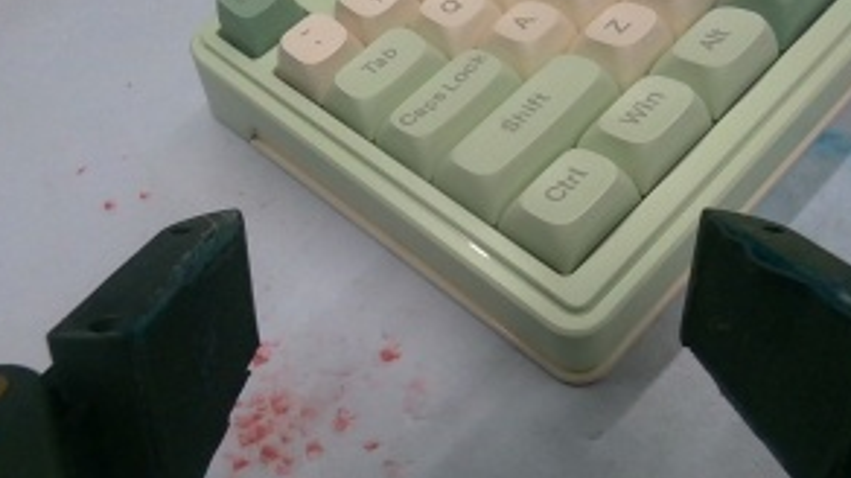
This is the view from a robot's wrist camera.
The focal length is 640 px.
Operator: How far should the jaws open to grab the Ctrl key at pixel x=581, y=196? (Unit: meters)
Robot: Roughly 0.022 m.
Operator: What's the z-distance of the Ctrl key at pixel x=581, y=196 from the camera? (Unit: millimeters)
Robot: I'd estimate 117 mm.
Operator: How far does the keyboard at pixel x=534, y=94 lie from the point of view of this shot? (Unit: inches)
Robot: 5.2 in, roughly.
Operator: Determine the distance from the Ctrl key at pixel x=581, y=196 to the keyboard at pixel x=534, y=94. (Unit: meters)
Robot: About 0.029 m, straight-line.
